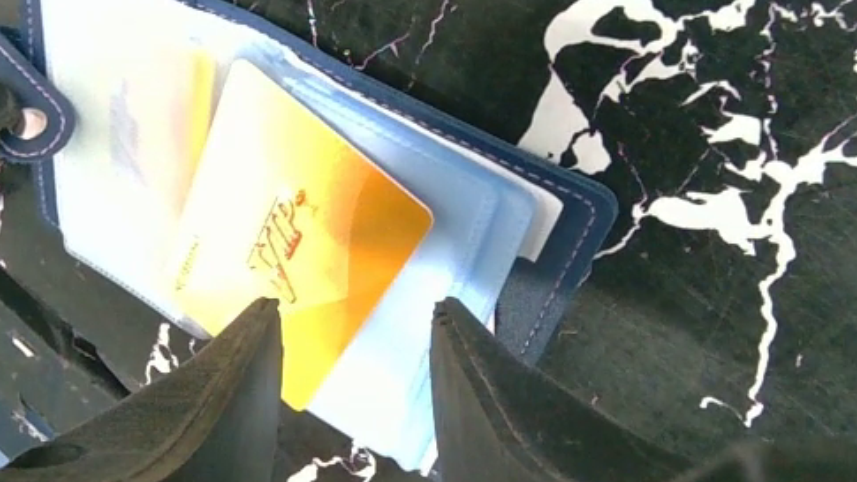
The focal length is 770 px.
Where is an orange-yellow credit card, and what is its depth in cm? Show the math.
Pixel: (303, 230)
Endpoints: (195, 175), (370, 313)
Apparent size = √((370 - 195)² + (313 - 175)²) = 223 px
Physical size ≈ 5.4 cm
Distance from the camera = focal length · physical size / apparent size = 770 · 5.4 / 223 = 18.6 cm
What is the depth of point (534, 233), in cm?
15.0
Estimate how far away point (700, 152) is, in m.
0.13
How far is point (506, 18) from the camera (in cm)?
13.9
